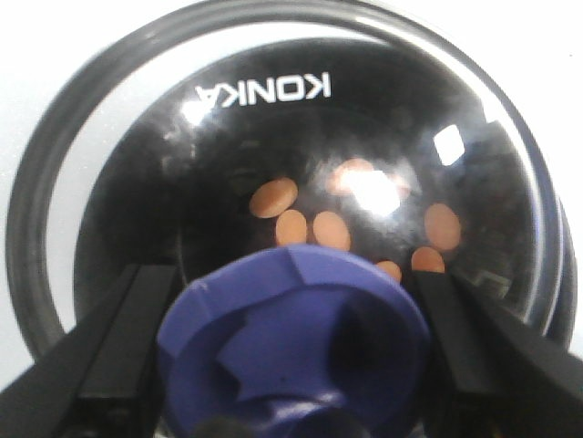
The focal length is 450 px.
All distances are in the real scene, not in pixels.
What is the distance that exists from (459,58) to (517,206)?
4.6 cm

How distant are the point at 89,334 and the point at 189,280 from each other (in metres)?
0.097

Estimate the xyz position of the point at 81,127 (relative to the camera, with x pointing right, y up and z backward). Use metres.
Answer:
(-0.062, 0.021, -0.132)

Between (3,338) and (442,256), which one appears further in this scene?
(3,338)

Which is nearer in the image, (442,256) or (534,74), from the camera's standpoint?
(442,256)

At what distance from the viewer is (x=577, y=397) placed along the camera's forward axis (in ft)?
0.237

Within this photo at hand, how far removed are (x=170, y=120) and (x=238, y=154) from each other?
0.026 m

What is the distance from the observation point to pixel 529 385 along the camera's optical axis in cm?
6.2

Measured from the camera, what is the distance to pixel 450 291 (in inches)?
3.29

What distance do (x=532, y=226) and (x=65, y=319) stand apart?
14.3 cm

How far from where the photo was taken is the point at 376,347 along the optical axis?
0.076m

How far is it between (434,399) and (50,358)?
0.198 ft

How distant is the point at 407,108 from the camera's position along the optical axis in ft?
0.476

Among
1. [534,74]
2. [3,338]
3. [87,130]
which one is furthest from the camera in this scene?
[3,338]

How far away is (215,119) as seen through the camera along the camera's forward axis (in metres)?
0.152

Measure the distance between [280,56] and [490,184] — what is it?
0.251ft

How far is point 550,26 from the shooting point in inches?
8.73

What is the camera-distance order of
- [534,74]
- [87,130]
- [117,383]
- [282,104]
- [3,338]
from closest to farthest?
[117,383], [282,104], [87,130], [534,74], [3,338]

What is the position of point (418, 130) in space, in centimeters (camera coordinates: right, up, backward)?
(4.2, 2.3, -14.8)

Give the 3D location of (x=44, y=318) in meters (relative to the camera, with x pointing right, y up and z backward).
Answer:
(-0.073, -0.035, -0.132)

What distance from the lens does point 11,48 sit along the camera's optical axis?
0.235m

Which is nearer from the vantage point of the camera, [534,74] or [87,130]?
[87,130]

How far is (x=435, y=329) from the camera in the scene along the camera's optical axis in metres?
0.077
